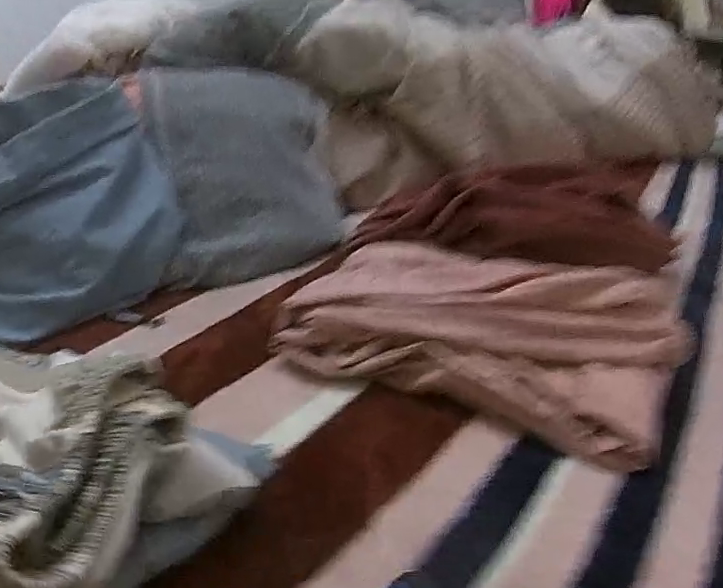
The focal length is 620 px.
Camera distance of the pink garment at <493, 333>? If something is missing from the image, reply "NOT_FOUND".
15.4 in
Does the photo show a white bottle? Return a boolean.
false
